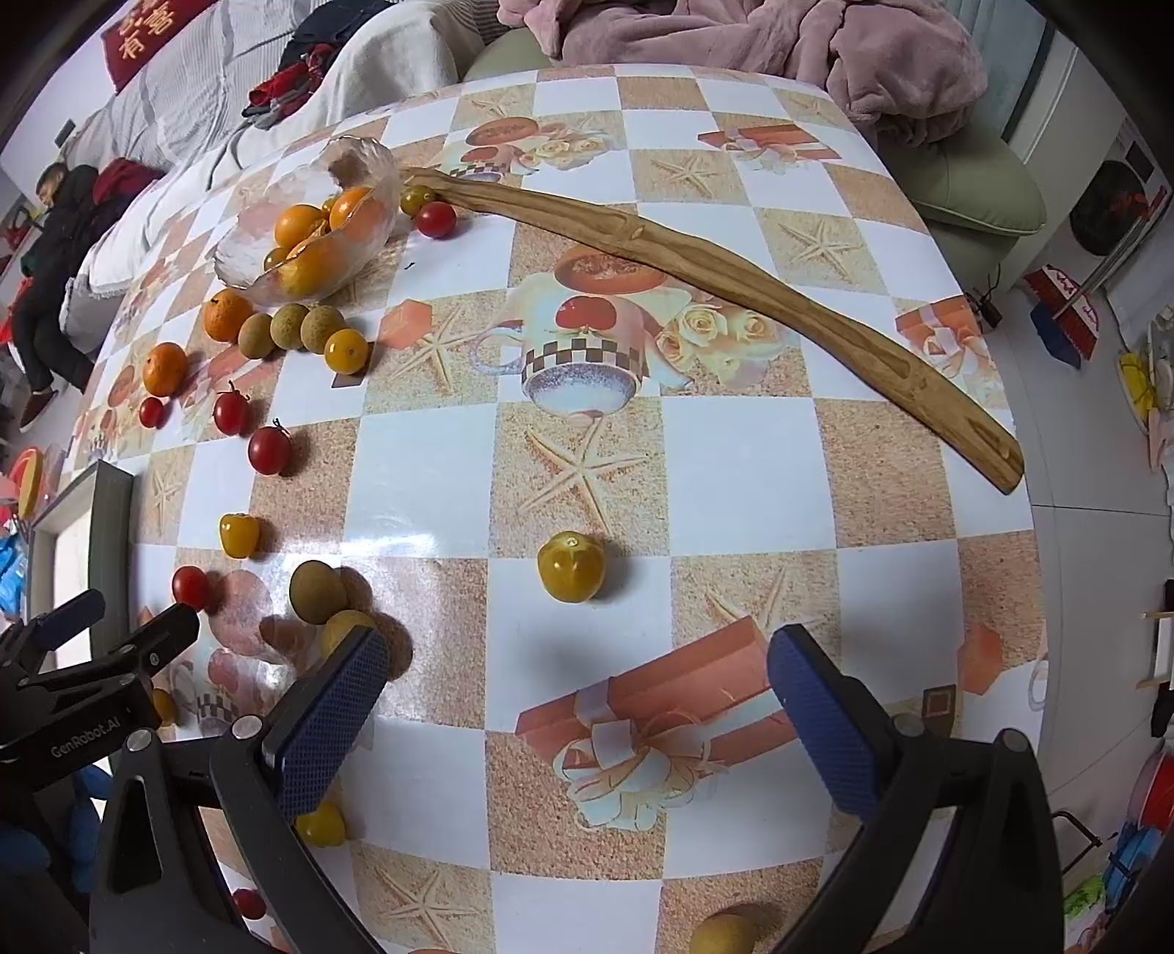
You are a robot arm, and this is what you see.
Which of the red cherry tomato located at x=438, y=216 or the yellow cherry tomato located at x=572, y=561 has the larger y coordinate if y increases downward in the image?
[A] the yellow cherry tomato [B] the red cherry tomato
[A]
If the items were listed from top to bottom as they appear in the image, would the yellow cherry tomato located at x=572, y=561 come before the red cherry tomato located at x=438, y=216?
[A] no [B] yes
[A]
